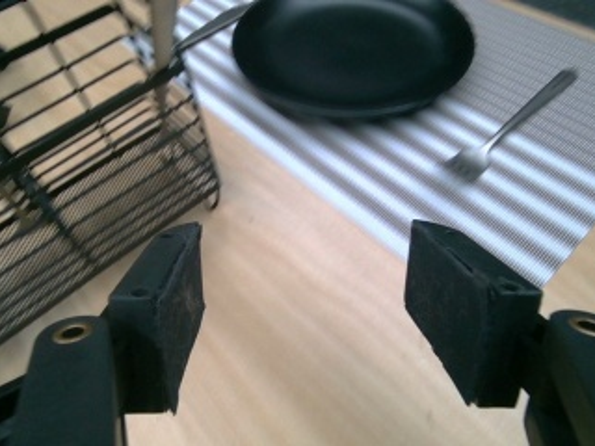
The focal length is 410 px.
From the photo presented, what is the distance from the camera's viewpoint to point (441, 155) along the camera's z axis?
31.9 cm

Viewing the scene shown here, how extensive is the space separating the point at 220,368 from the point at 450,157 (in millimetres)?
228

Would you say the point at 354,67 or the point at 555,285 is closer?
the point at 555,285

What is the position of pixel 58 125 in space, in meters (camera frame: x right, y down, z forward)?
(-0.221, -0.090, 0.358)

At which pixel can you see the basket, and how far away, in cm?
(19, 168), 16.6 cm

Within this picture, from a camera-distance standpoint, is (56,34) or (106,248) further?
(106,248)

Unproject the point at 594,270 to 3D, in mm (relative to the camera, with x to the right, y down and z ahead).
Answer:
(186, 30, 264)

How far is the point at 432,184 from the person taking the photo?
0.997 ft

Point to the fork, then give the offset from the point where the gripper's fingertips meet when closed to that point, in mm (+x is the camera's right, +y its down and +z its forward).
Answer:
[502,127], offset (159, -82, 213)

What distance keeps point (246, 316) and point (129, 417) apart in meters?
0.087

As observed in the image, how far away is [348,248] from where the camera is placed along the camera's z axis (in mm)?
278

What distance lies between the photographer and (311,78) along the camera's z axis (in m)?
0.360

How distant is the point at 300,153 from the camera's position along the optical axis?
0.325 meters

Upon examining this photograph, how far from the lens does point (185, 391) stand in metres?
0.230

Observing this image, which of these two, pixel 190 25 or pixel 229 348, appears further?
pixel 190 25

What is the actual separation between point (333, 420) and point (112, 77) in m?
0.363

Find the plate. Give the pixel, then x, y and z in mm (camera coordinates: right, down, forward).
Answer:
(354,47), at (53, -165, 383)

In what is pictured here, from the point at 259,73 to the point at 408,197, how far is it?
16.9cm

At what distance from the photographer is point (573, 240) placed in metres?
0.276

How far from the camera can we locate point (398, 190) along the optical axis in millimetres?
302
